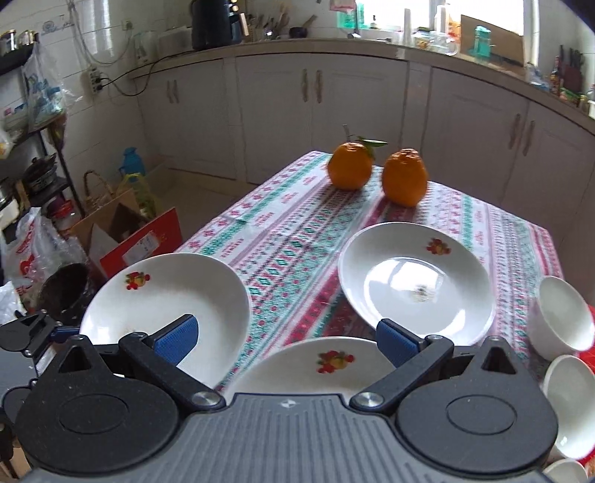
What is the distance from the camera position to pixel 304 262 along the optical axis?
331mm

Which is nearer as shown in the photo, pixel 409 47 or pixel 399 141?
pixel 409 47

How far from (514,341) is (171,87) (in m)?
1.727

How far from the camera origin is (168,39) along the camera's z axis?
1099 millimetres

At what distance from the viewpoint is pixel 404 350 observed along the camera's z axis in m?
0.099

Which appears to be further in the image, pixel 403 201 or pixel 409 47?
pixel 409 47

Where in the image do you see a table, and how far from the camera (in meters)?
(290, 238), 0.363 meters

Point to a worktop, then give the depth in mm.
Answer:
(320, 50), 825 mm

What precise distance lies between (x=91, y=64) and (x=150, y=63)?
383 millimetres

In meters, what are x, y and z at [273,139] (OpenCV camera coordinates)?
(-0.067, -0.538, 1.208)

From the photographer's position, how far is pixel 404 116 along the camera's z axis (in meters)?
0.869

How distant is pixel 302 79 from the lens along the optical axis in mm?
955

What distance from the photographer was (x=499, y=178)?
31.32 inches

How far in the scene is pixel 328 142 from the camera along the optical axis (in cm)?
109.4

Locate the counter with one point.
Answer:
[494,73]

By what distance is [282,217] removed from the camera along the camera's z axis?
15.85 inches

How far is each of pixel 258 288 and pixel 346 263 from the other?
0.099 meters

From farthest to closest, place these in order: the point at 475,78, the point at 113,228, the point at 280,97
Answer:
the point at 280,97
the point at 113,228
the point at 475,78

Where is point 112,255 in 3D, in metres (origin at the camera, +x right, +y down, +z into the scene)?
(-0.507, 0.002, 0.685)

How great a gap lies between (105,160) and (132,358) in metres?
1.816
